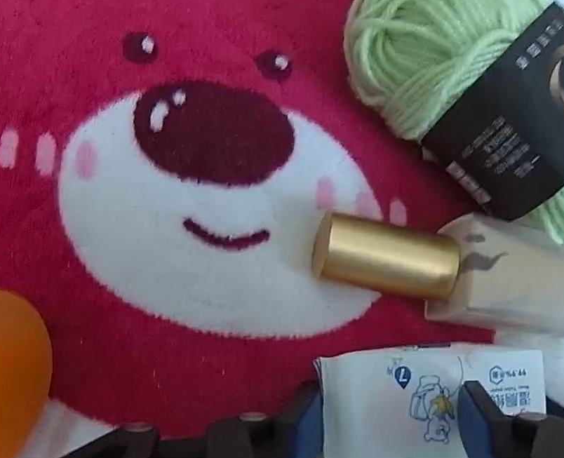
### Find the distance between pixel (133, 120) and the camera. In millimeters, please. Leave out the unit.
172

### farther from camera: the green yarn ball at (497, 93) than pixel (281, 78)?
no

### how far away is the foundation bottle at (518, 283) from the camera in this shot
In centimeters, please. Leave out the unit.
16.2

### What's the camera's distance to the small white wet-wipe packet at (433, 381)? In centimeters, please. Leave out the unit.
14.5

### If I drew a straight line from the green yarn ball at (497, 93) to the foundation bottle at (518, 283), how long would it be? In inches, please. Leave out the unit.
2.5

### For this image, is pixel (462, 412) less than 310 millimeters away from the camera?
yes

